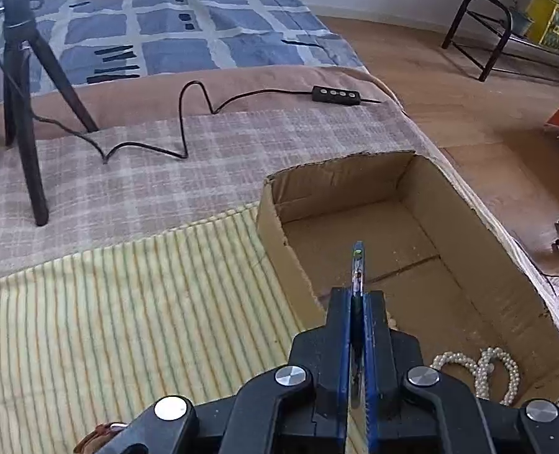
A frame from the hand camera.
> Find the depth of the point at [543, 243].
Approximately 87.5 cm
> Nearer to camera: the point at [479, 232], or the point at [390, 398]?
The point at [390, 398]
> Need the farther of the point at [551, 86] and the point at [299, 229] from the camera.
The point at [551, 86]
